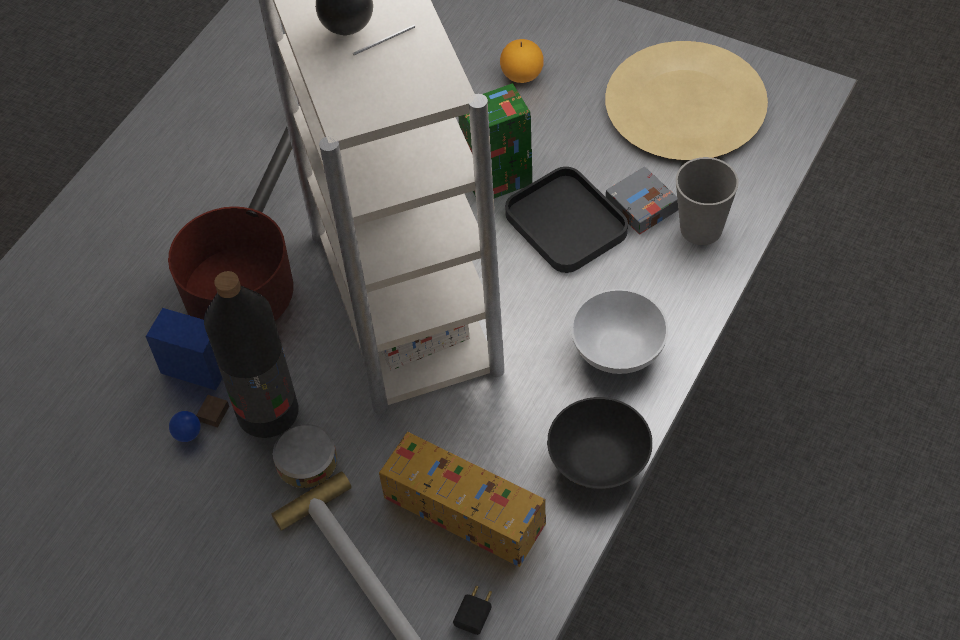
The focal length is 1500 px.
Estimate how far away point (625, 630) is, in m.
2.785
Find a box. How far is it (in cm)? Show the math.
Position in the image: (463, 498)
Endpoints: (388, 459), (537, 536)
Size in pixels = √((537 - 388)² + (536 - 459)²) = 168 px
Real size ≈ 22.1 cm
Distance from the camera = focal length × real size / size in pixels = 1500 × 22.1 / 168 = 197.3 cm
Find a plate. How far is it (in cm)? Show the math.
Position in the image: (686, 100)
Endpoints: (606, 100), (767, 100)
Size in pixels = 767 - 606 = 161 px
Real size ≈ 25.6 cm
Distance from the camera = focal length × real size / size in pixels = 1500 × 25.6 / 161 = 238.5 cm
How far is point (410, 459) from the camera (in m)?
1.980
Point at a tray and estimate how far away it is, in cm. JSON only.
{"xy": [566, 219], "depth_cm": 228.5}
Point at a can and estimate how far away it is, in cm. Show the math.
Position in the image: (305, 456)
Endpoints: (295, 426), (315, 485)
Size in pixels = √((315 - 295)² + (485 - 426)²) = 62 px
Real size ≈ 8.9 cm
Distance from the camera = focal length × real size / size in pixels = 1500 × 8.9 / 62 = 215.3 cm
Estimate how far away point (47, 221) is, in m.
2.336
